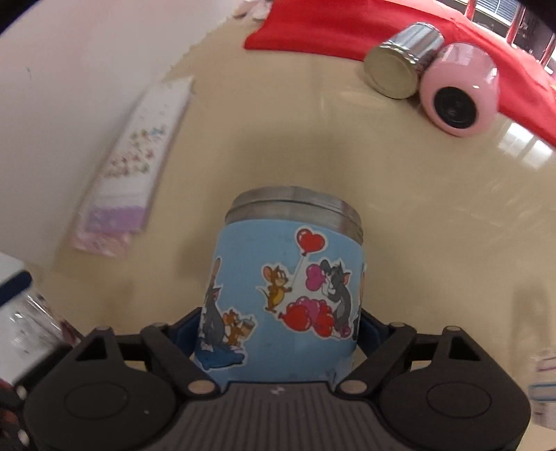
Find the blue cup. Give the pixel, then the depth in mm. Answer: (285, 288), 88 millimeters
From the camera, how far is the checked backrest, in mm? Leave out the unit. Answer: No checked backrest in view.
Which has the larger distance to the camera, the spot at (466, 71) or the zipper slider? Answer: No zipper slider visible.
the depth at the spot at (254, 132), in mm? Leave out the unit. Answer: 231
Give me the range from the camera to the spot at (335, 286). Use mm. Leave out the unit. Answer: 93
